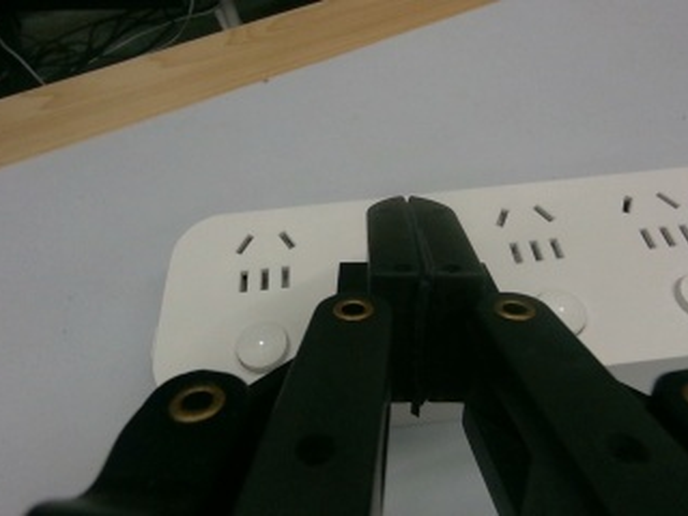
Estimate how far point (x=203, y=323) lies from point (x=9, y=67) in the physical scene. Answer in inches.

about 69.9 in

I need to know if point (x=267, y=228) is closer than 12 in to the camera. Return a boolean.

true

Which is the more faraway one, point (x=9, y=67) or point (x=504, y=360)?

point (x=9, y=67)

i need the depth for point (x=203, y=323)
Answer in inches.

about 5.4 in

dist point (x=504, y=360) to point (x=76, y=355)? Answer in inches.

about 6.4 in

